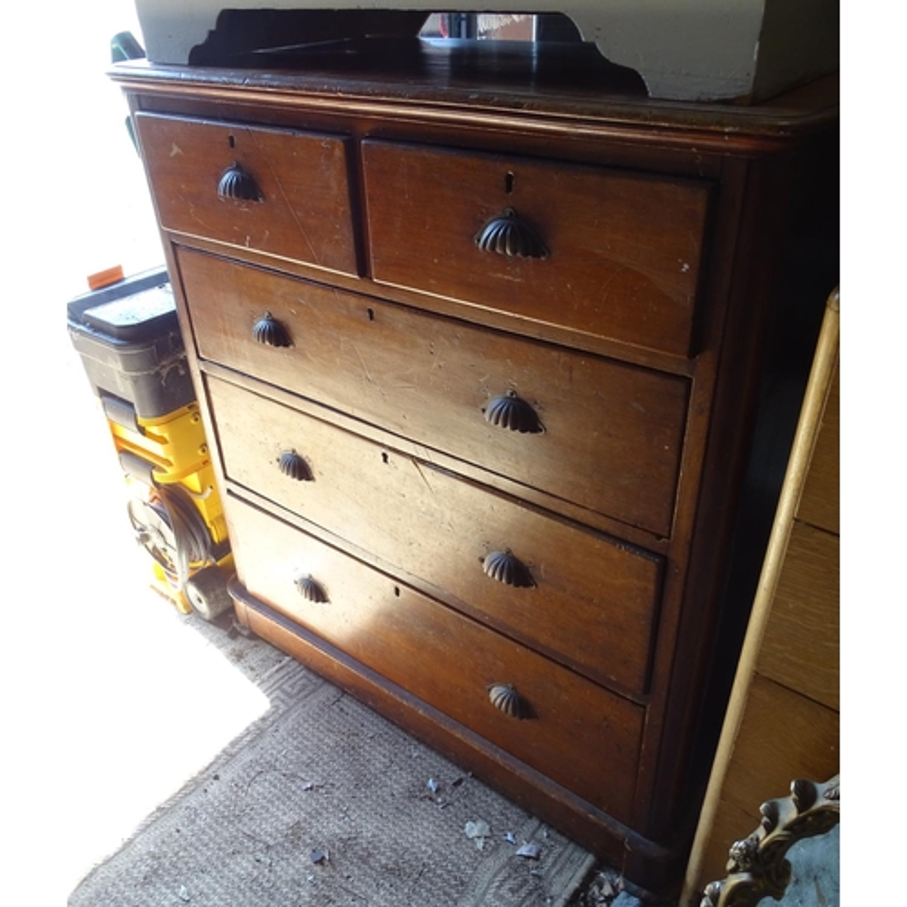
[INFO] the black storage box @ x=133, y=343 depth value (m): 2.193
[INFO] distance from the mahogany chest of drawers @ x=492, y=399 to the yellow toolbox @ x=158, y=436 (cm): 88.1
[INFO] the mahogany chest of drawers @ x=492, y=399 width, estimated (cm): 124.1
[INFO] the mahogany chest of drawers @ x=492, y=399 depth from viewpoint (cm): 169.1
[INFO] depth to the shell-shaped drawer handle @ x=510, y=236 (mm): 1515
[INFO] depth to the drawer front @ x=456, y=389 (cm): 172.8
